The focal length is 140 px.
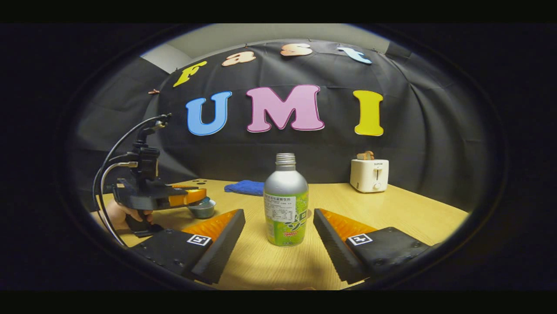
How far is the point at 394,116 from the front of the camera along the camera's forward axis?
576 mm

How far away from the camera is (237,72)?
644 millimetres

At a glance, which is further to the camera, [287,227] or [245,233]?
[245,233]

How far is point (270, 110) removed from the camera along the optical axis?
2.197 feet

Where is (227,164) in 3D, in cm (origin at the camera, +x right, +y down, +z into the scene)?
(-29.5, 2.5, 75.4)

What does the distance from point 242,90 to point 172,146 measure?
0.639m

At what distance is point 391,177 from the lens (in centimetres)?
64.5

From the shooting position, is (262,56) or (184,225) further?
(262,56)

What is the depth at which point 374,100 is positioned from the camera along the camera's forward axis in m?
0.581

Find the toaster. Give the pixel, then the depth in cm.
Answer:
(369,174), 48.9 cm

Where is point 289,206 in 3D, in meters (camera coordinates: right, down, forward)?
(0.014, 0.073, 0.184)

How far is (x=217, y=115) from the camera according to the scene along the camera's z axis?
68.3 centimetres

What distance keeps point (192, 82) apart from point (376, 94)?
3.850 feet

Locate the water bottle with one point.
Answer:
(286, 201)

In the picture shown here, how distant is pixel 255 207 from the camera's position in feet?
1.379

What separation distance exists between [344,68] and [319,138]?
52.6cm

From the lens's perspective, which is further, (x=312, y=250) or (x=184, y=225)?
(x=184, y=225)

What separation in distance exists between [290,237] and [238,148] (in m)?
0.620

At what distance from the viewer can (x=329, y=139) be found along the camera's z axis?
0.673 m
